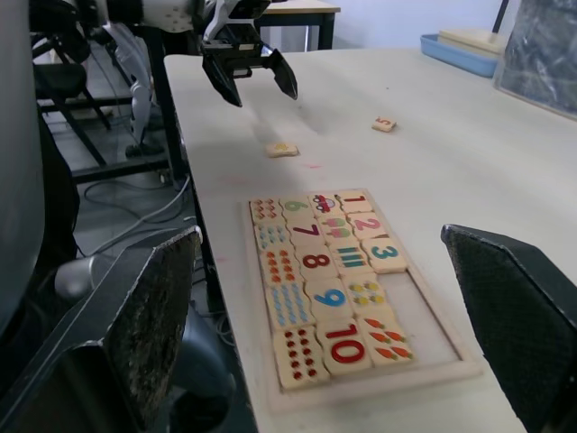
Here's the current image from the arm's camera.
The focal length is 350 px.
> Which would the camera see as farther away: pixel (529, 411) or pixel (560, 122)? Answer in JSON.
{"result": "pixel (560, 122)"}
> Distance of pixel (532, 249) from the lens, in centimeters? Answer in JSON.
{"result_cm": 7.3}
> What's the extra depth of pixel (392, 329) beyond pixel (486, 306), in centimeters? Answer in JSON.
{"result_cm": 14.4}
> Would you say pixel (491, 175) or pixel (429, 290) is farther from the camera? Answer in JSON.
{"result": "pixel (491, 175)"}
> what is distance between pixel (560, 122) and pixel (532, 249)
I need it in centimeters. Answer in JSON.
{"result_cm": 59.2}
